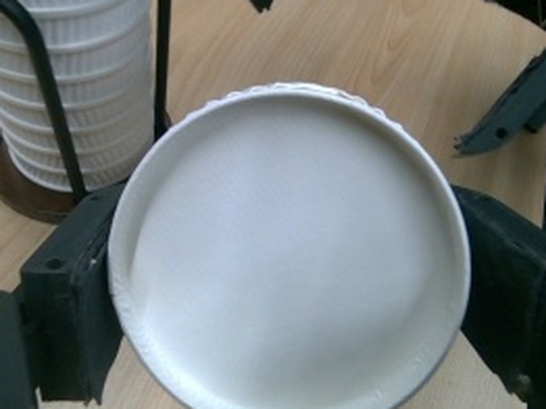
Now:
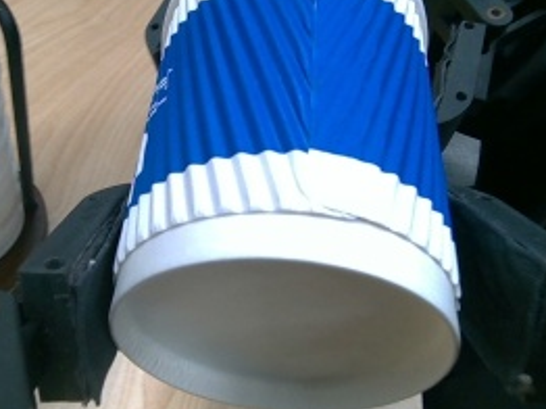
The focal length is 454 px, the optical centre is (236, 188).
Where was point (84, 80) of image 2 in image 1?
[213, 5]
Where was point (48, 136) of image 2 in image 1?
[177, 61]
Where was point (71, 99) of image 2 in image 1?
[200, 24]
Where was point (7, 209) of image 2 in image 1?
[142, 129]
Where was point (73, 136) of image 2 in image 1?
[200, 63]
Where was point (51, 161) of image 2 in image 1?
[178, 86]
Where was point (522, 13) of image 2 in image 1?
moved
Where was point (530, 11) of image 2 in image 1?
moved
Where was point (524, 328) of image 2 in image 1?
on the gripper
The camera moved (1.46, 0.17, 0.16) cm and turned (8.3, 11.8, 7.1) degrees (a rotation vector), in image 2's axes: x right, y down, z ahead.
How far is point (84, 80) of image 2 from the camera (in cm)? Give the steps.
In image 1: (213, 5)
Lens distortion: small
Corrected for the turn = (213, 5) rotated by (-8.3, -11.8, -7.1) degrees = (102, 83)
Disparity in x = 102 - 84 = 18 px
Pixels from centre = 102 - 236 = -134 px
Depth = (focal length * move right - pixels from centre * move ahead) / disparity = (454 * 1.46 - (-134) * 0.16) / 18 = (662.84 - (-21.44)) / 18 = 684.28 / 18 = 38.0 cm
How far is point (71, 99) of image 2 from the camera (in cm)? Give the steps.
In image 1: (200, 24)
Lens distortion: small
Corrected for the turn = (200, 24) rotated by (-8.3, -11.8, -7.1) degrees = (90, 101)
Disparity in x = 90 - 71 = 19 px
Pixels from centre = 90 - 236 = -146 px
Depth = (focal length * move right - pixels from centre * move ahead) / disparity = (454 * 1.46 - (-146) * 0.16) / 19 = (662.84 - (-23.36)) / 19 = 686.2 / 19 = 36.1 cm
